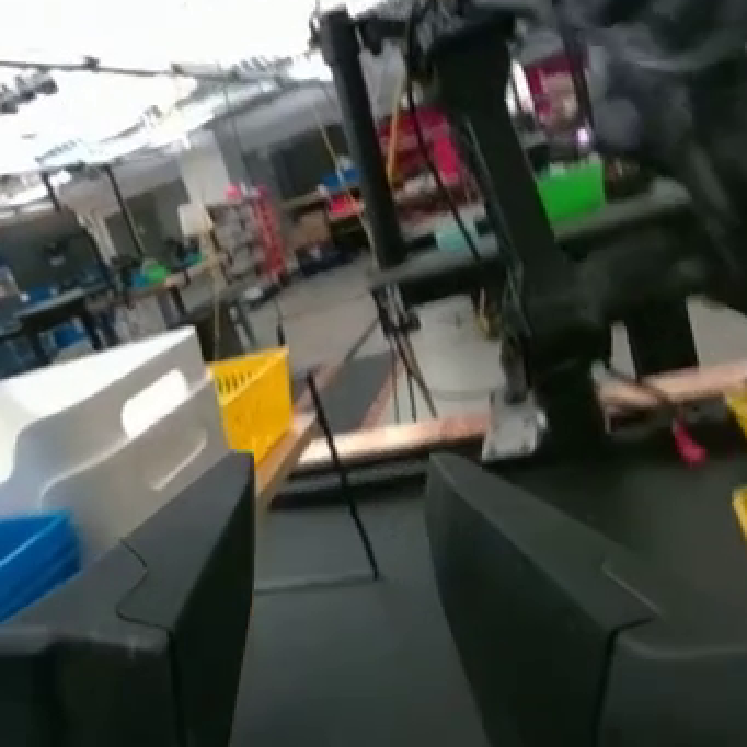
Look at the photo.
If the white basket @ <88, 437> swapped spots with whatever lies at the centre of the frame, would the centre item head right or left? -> left
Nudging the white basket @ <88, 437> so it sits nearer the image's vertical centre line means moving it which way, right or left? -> right
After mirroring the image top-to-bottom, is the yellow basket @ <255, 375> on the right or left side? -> left
